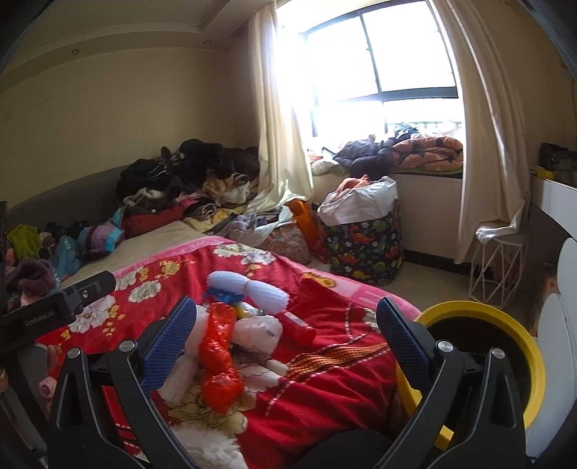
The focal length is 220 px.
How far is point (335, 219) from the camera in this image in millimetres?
1233

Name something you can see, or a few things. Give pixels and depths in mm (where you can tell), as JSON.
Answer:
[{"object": "red cylindrical tube", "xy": [301, 326], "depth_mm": 315}, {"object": "twisted white mesh sleeve", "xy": [249, 290]}, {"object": "dinosaur-print fabric hamper", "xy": [364, 245], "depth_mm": 1208}, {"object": "crumpled orange-red plastic bag", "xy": [216, 360], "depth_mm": 212}]

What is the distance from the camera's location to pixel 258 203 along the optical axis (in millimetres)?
1819

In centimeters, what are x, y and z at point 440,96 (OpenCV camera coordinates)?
(138.3, -127.0, 132.7)

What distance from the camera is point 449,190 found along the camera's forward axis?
43.10 inches

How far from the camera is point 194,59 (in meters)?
1.958

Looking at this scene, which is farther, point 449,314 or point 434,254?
point 434,254

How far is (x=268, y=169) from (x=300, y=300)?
1.637 metres

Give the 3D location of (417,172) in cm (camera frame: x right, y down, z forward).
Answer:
(85.5, -43.1, 123.5)

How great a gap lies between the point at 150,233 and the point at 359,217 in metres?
1.336

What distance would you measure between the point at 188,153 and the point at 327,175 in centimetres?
121.2

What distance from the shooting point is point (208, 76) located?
2.155 metres

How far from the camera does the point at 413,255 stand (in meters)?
1.414

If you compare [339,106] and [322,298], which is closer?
[322,298]

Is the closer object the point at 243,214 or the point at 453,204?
the point at 453,204

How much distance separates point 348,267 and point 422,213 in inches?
24.99

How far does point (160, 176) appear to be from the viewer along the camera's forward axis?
1.579 meters

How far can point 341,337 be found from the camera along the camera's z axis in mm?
321
